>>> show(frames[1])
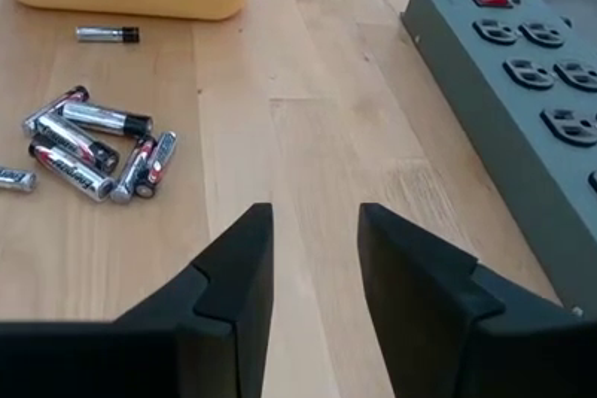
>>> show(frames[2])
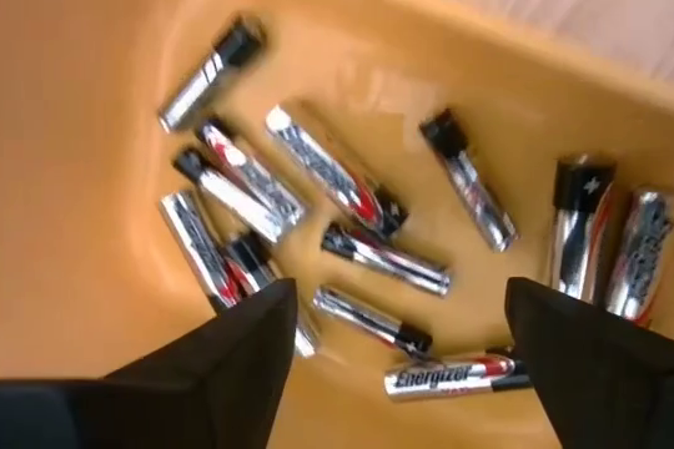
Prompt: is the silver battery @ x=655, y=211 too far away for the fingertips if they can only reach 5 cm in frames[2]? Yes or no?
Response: Yes.

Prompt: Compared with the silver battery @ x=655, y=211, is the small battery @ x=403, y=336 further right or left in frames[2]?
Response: left

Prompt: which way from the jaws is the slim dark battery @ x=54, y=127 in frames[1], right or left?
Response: left

